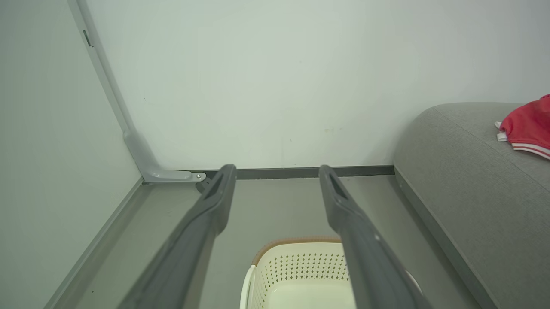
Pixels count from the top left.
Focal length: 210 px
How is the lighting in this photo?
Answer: Even and fairly bright
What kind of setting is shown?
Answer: It is an indoor space with pale walls and a plain grey floor.
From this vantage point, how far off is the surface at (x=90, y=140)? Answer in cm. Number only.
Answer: 51.0
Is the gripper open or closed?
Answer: The gripper is open, with a gap between its two fingers.
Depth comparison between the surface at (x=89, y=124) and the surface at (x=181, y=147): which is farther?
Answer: surface at (x=181, y=147)
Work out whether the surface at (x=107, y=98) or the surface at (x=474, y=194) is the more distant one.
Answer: surface at (x=107, y=98)
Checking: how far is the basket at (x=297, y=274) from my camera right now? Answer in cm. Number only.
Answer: 51.0
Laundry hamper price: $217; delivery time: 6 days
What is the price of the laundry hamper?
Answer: $217
